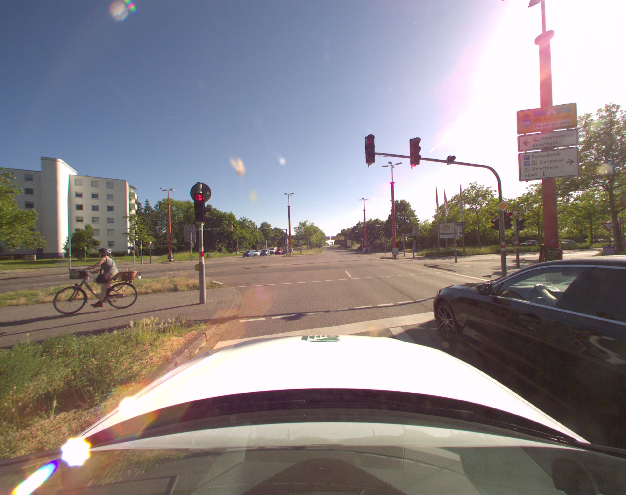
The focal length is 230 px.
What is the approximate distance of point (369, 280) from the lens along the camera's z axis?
1120 cm

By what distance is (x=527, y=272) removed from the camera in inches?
101

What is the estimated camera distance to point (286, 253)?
4981 centimetres

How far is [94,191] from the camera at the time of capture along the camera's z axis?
54.1m

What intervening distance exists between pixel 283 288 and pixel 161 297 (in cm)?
414

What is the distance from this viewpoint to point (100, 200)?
5461 cm

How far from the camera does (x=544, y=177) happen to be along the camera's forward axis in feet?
31.3

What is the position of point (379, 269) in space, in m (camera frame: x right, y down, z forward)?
(4.11, 1.55, 15.51)

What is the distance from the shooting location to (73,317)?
587 centimetres

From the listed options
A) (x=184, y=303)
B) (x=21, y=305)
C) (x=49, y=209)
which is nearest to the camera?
(x=184, y=303)

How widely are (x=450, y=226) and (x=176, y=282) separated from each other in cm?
3527

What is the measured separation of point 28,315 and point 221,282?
19.3ft

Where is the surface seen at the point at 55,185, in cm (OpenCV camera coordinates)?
(-5372, -1222, 4804)

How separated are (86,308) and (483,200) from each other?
144 ft

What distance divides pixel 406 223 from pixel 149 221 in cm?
8235

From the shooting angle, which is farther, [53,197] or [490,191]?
[53,197]

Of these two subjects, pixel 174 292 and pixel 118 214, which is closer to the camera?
pixel 174 292

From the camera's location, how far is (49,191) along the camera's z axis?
4748cm

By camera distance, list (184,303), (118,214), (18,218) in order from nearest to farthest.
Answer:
(184,303) → (18,218) → (118,214)

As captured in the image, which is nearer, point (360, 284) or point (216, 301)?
point (216, 301)

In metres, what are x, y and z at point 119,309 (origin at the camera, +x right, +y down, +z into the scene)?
(-5.49, 1.73, 6.49)

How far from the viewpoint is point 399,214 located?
6407 cm

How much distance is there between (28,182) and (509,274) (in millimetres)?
79118
